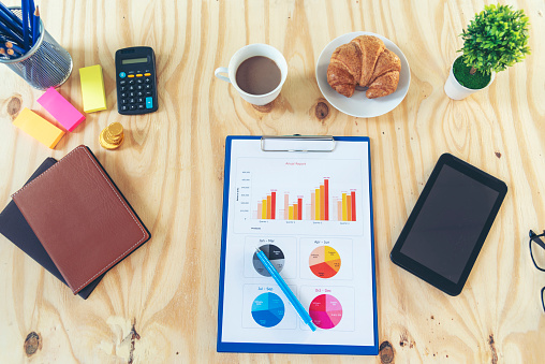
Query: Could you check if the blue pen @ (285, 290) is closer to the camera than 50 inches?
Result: Yes.
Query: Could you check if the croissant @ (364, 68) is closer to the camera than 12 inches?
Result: No.
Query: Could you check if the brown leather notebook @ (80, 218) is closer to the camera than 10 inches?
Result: No.
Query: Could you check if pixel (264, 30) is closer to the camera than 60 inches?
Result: Yes.
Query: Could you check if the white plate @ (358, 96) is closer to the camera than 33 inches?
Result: Yes.
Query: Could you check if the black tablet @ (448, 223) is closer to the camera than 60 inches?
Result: Yes.
